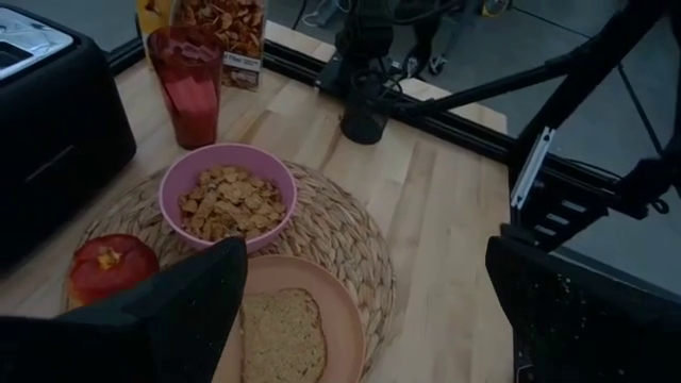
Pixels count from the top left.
[request] Which way should the camera pan to push the translucent red cup further from the centre of the view, left or right?
[reply] Right.
[request] Does a rightward nudge carry the translucent red cup away from the centre or toward the centre of the image?
[reply] Toward the centre.
